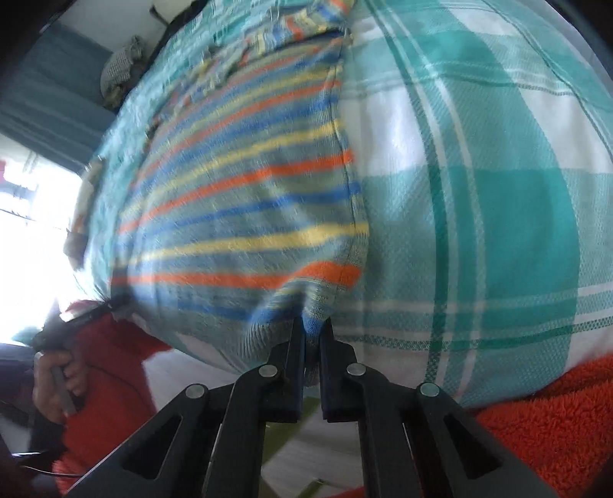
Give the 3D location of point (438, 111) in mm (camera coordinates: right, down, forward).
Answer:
(81, -95, 108)

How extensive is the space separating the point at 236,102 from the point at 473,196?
231mm

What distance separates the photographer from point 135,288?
0.23 meters

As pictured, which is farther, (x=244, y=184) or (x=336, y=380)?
(x=244, y=184)

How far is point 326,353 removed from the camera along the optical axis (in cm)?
8.6

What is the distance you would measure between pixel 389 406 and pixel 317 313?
0.185 ft

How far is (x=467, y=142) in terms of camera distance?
10.0 centimetres

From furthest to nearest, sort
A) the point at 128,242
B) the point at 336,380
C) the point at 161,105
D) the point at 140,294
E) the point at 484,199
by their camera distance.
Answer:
the point at 161,105, the point at 128,242, the point at 140,294, the point at 484,199, the point at 336,380

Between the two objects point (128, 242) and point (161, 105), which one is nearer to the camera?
point (128, 242)

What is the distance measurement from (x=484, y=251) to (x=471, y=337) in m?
0.04

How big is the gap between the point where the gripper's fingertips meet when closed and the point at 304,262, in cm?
3.8

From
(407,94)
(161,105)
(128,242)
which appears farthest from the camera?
(161,105)

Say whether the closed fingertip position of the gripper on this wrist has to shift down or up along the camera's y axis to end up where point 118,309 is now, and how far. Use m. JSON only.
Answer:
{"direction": "down", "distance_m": 0.028}

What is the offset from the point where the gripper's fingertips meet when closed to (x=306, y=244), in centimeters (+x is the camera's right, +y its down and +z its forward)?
(-0.2, -4.7, 0.6)

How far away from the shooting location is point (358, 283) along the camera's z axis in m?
0.12

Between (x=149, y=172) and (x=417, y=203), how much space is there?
34.3 cm

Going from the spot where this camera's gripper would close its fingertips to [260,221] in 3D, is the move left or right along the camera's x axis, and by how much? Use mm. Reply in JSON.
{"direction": "left", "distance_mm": 33}

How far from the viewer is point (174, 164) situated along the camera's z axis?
0.23 meters

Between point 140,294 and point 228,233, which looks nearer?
point 228,233

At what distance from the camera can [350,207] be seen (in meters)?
0.13

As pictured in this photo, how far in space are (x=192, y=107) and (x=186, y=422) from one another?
1.167 feet

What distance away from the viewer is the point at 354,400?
0.218ft

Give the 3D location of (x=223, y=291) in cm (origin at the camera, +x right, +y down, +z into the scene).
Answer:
(-6.1, 2.0, 16.1)

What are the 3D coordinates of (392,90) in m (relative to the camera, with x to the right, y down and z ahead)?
(0.059, -0.122, 0.126)

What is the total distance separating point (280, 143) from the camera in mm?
156

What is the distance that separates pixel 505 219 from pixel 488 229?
0.49 inches

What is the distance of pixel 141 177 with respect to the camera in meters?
0.28
